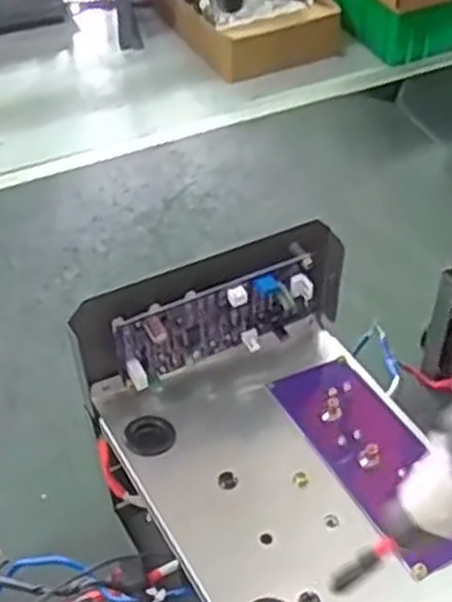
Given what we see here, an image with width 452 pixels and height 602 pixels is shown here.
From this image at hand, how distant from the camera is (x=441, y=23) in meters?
0.92

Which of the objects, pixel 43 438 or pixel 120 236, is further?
pixel 120 236

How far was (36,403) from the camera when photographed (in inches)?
23.64

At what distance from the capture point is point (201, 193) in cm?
77.4

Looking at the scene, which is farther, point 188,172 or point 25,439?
point 188,172

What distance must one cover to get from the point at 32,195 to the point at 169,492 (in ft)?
1.47

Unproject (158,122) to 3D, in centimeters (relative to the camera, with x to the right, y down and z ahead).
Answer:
(-6.7, -17.6, 85.7)

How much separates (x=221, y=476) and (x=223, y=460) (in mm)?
11

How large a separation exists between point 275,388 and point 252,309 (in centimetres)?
4.7

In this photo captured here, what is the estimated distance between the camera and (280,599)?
354mm

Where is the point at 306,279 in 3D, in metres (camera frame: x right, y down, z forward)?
(0.042, -0.011, 0.435)

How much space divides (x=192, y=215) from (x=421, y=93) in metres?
0.31

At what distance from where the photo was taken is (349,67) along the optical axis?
3.097ft

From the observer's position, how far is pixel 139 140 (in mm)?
837

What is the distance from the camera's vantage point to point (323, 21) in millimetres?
941

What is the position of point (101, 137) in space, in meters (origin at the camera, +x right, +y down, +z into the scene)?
(-0.120, -0.158, 0.841)

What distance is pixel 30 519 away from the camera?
523mm

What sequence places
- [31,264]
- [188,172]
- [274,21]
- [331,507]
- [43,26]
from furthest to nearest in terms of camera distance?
[43,26]
[274,21]
[188,172]
[31,264]
[331,507]

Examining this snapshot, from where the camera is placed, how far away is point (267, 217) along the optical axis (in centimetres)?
75.8

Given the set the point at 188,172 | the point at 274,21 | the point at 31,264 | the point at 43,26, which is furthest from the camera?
the point at 43,26

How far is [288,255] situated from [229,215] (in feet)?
1.04

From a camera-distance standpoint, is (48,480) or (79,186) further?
(79,186)

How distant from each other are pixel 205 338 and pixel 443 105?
1.787 feet
